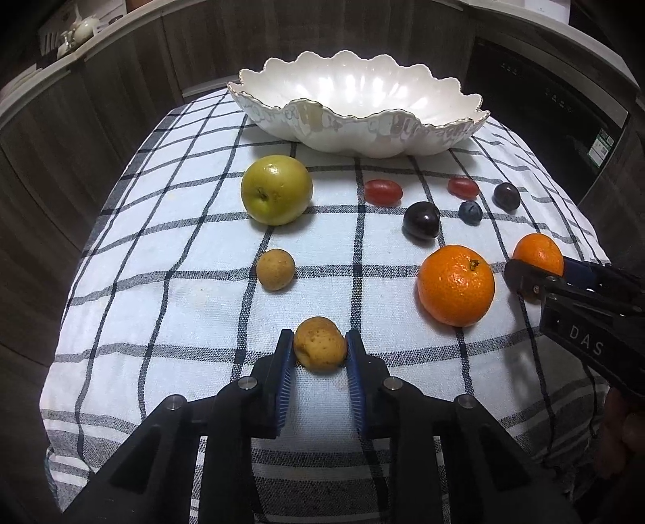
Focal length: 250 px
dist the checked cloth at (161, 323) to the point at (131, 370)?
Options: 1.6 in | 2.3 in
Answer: 1.6 in
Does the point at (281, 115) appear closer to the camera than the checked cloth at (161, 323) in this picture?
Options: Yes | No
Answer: No
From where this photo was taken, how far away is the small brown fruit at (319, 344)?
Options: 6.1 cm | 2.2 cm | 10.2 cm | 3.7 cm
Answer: 10.2 cm
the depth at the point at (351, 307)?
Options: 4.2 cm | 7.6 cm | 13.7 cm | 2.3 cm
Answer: 13.7 cm
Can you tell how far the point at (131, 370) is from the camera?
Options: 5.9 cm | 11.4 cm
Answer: 11.4 cm
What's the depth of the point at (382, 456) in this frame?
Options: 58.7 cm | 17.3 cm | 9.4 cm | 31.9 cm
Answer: 9.4 cm
